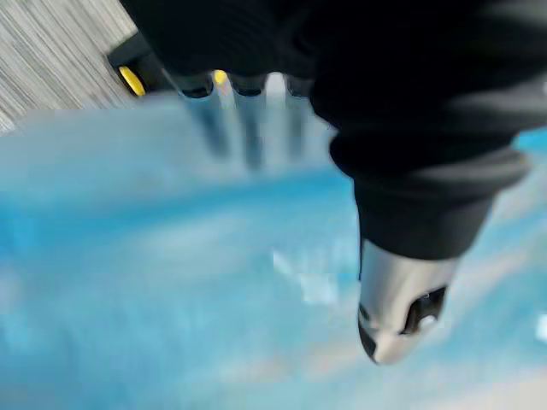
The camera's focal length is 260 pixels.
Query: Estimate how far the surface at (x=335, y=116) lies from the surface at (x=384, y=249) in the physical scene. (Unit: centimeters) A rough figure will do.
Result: 3 centimeters
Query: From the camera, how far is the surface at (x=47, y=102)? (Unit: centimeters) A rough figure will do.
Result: 78 centimeters
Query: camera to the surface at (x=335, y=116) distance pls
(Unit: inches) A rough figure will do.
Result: 2 inches
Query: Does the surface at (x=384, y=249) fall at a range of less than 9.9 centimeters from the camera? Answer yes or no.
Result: Yes
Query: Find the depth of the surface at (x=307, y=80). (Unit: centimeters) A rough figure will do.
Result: 7 centimeters
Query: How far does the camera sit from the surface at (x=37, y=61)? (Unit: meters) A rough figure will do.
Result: 0.78 meters
